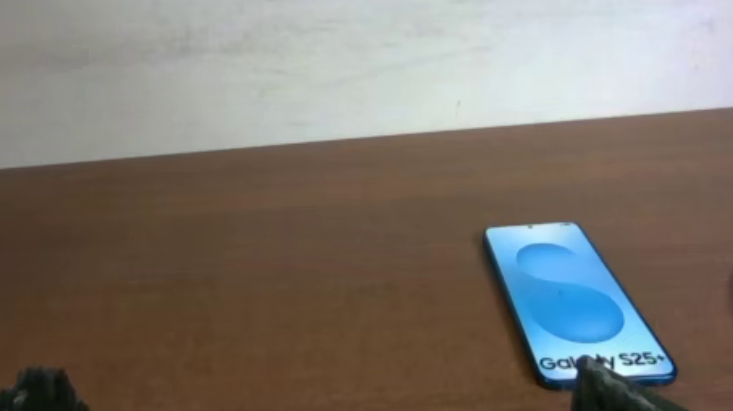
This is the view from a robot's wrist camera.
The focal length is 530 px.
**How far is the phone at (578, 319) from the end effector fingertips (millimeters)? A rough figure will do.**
Around 282 mm, I'd say.

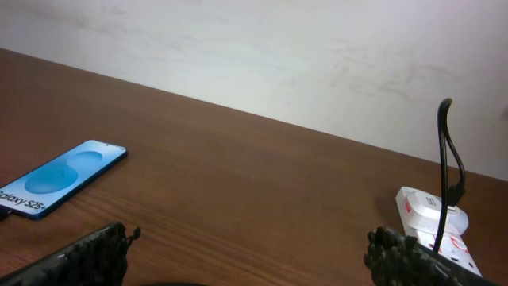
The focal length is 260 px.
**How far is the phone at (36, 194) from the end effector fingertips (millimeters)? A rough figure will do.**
Around 332 mm, I'd say.

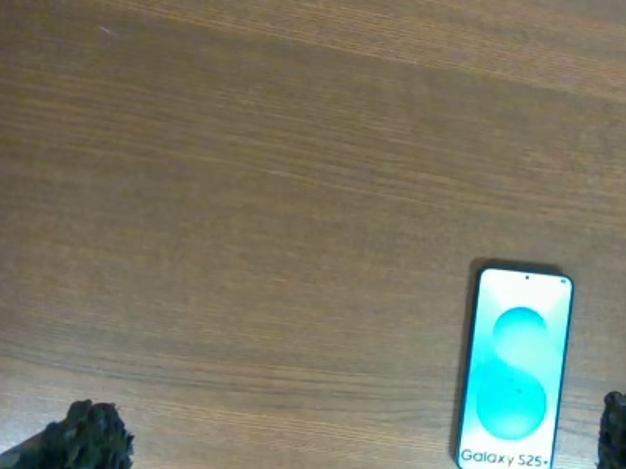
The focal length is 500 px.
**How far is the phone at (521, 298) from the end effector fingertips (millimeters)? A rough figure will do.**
Around 310 mm, I'd say.

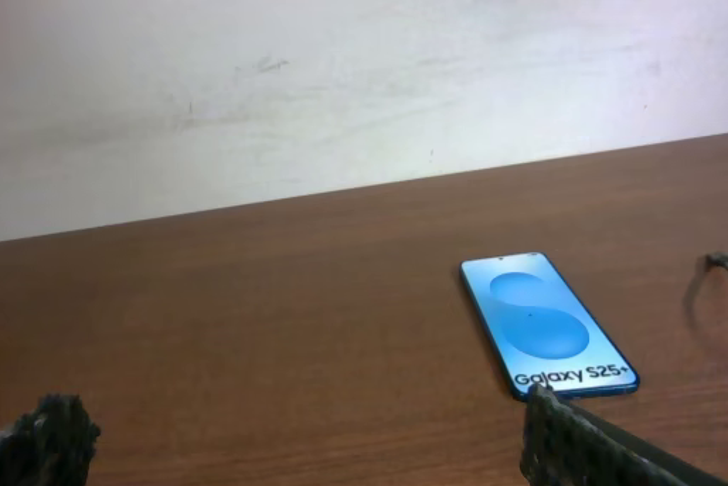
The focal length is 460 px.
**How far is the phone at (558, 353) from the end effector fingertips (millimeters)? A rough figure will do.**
Around 273 mm, I'd say.

